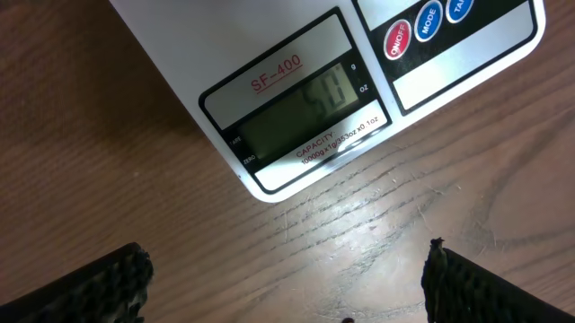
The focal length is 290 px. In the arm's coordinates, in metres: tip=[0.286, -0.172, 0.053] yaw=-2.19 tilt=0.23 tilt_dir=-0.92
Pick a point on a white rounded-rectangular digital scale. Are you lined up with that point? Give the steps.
White rounded-rectangular digital scale: at (302, 76)
Where the gripper would land: (280, 207)
Offset right in the picture ≈ 0.009 m
Offset up in the picture ≈ 0.062 m
Picture right, in the arm's axes = (cos(yaw), sin(yaw)) = (cos(-2.19), sin(-2.19)) = (-0.580, -0.814)
Picture up, in the arm's axes = (-sin(yaw), cos(yaw)) = (0.814, -0.580)
Move = offset right × picture right + offset up × picture up = 0.009 × (-0.580, -0.814) + 0.062 × (0.814, -0.580) = (0.045, -0.043) m
Goal = tip + move = (0.286, -0.172) + (0.045, -0.043) = (0.331, -0.215) m
Length of the move = √(0.045² + (-0.043)²) = 0.062 m
Lined up (within 0.02 m)? 0.062 ≥ 0.02, so no
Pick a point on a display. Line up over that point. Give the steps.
Display: at (290, 121)
Where the gripper would land: (280, 207)
Offset right in the picture ≈ 0.004 m
Offset up in the picture ≈ 0.042 m
Picture right, in the arm's axes = (cos(yaw), sin(yaw)) = (cos(-2.19), sin(-2.19)) = (-0.580, -0.814)
Picture up, in the arm's axes = (-sin(yaw), cos(yaw)) = (0.814, -0.580)
Move = offset right × picture right + offset up × picture up = 0.004 × (-0.580, -0.814) + 0.042 × (0.814, -0.580) = (0.032, -0.028) m
Goal = tip + move = (0.286, -0.172) + (0.032, -0.028) = (0.318, -0.200) m
Length of the move = √(0.032² + (-0.028)²) = 0.043 m
Already lined up (within 0.02 m)? 0.043 ≥ 0.02, so no
